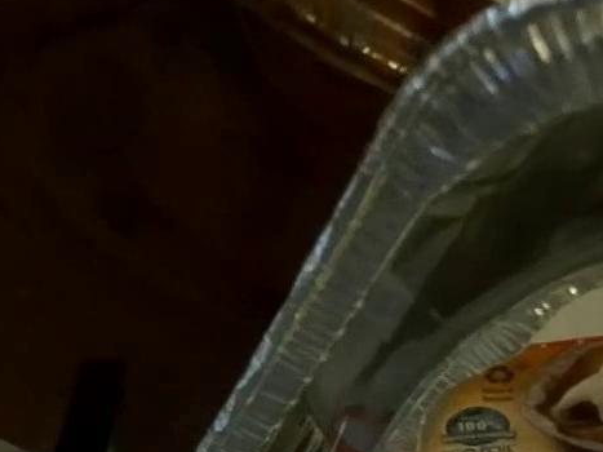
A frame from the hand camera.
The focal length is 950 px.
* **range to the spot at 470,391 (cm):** 25.6
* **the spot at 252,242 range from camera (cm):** 27.8
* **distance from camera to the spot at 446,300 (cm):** 26.4
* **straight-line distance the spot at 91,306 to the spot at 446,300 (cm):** 12.0
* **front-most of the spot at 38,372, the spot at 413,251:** spot at 413,251
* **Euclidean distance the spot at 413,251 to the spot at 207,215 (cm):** 6.0
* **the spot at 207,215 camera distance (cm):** 27.3
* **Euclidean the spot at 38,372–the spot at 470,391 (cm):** 17.1
